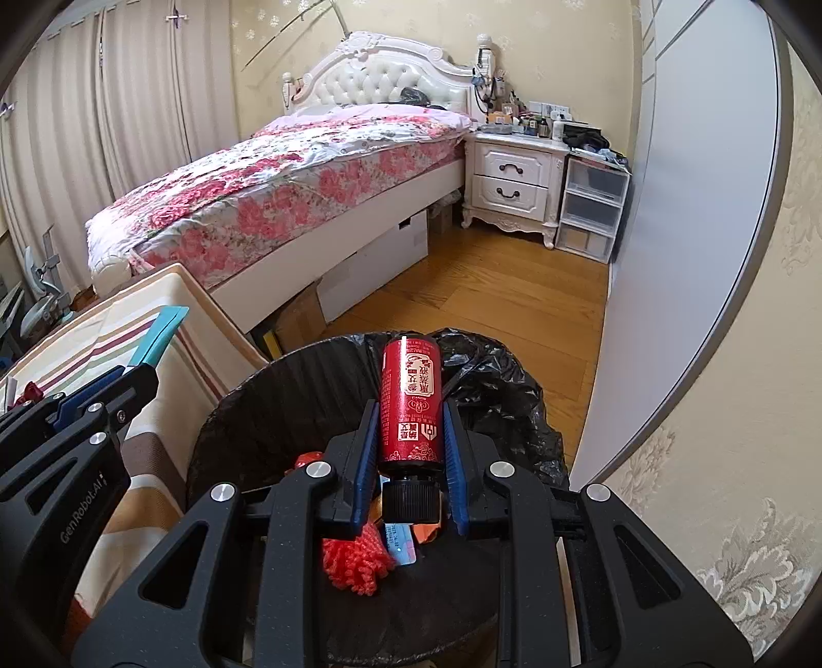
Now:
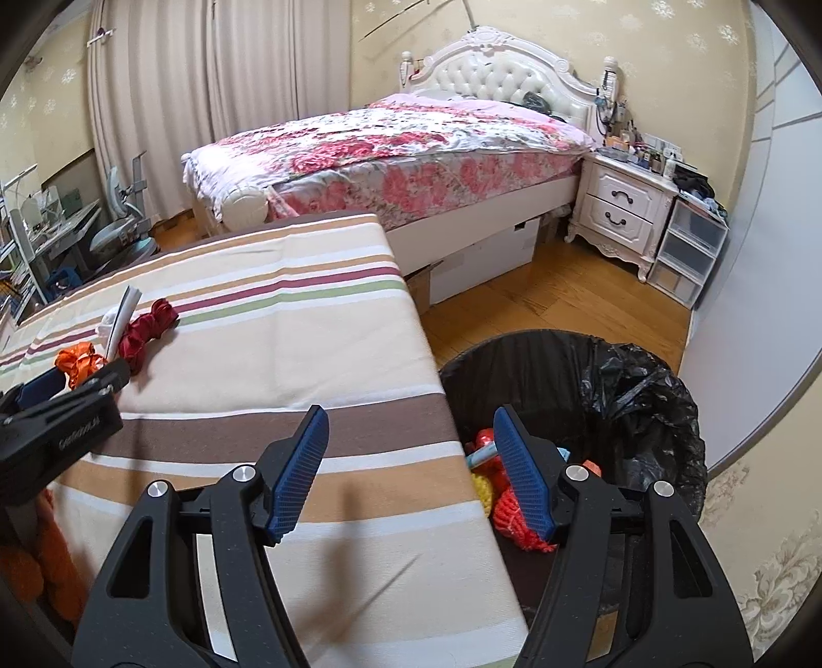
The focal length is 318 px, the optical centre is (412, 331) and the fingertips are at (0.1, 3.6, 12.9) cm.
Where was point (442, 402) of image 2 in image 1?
[148, 439]
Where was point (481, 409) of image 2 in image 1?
[288, 434]
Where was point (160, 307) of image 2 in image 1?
[27, 389]
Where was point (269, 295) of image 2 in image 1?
[86, 363]
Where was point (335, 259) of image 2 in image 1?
[129, 319]
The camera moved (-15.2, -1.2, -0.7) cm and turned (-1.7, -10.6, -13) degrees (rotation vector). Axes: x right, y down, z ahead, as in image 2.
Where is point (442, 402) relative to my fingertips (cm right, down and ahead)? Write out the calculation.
Same point in image 1: (148, 439)
Lens distortion: too large to triangulate
Depth by eye ≈ 16.2 cm
Right of the camera = (x - centre x) · depth / focal length = (442 - 412) · 16.2 / 318 = 1.5 cm
Down from the camera = (y - centre y) · depth / focal length = (402 - 331) · 16.2 / 318 = 3.6 cm
From the fingertips = (right, down, depth) - fingertips = (1.5, 3.6, 16.2) - (0.1, 3.6, 12.9) = (1.4, 0.0, 3.3) cm
If I closed now, would that point be between the fingertips? no
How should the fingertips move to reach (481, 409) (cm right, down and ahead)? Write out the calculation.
Same point in image 1: (288, 434)
Lens distortion: too large to triangulate
Depth by eye ≈ 29.9 cm
Right of the camera ≈ 6.8 cm
Down from the camera ≈ 7.6 cm
From the fingertips = (right, down, depth) - fingertips = (6.8, 7.6, 29.9) - (0.1, 3.6, 12.9) = (6.7, 4.0, 17.0) cm
If I closed now, would that point be between the fingertips? no
